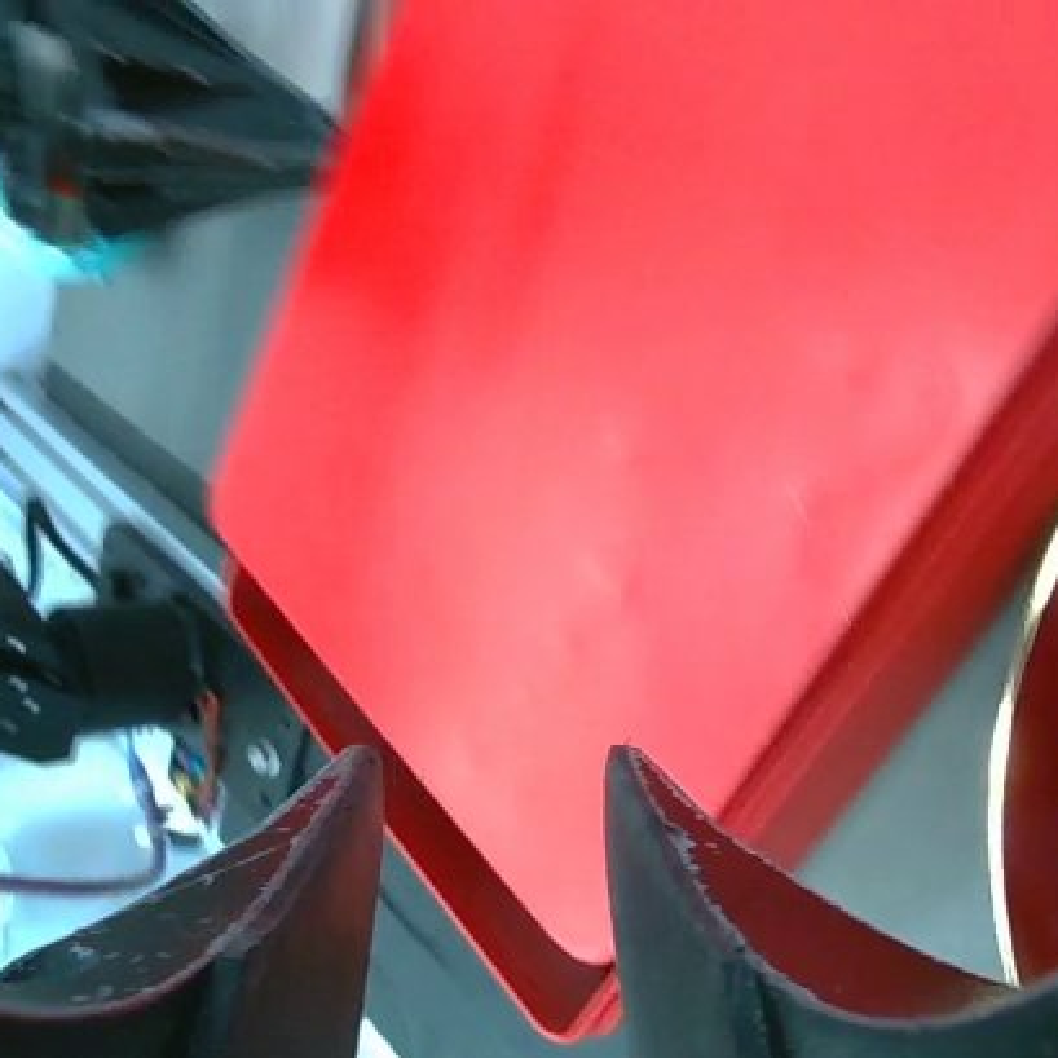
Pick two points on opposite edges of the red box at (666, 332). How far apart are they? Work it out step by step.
Real size: about 20.5 cm
Edges: (362, 109), (1008, 584)
Size in pixels = sqrt((1008 - 362)^2 + (584 - 109)^2) = 802 px
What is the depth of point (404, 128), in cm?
26.3
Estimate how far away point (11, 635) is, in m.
0.40
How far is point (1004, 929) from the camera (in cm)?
21.4
